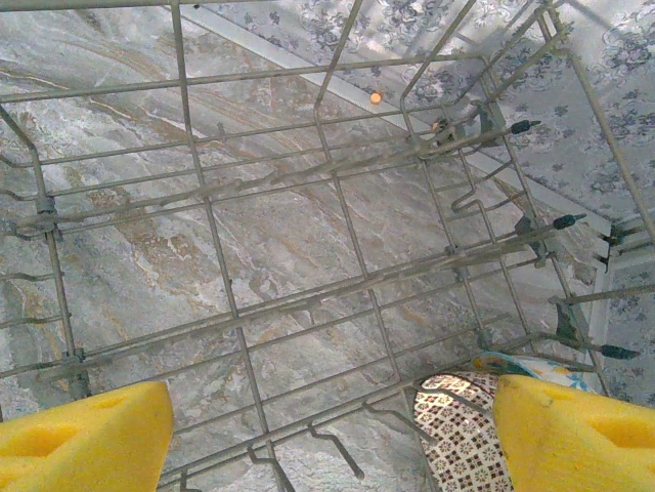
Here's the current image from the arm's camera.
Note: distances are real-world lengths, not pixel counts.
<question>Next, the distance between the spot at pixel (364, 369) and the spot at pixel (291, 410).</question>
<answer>7.1 cm</answer>
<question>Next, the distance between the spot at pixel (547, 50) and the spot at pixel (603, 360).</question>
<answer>36.4 cm</answer>
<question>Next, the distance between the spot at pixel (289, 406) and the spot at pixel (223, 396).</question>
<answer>5.3 cm</answer>
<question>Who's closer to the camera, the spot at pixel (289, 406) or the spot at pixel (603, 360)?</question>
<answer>the spot at pixel (289, 406)</answer>
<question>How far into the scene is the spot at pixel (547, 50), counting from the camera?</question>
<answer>29.4 cm</answer>
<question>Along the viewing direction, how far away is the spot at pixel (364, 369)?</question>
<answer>34.5 cm</answer>
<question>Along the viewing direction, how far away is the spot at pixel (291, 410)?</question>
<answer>32.2 cm</answer>
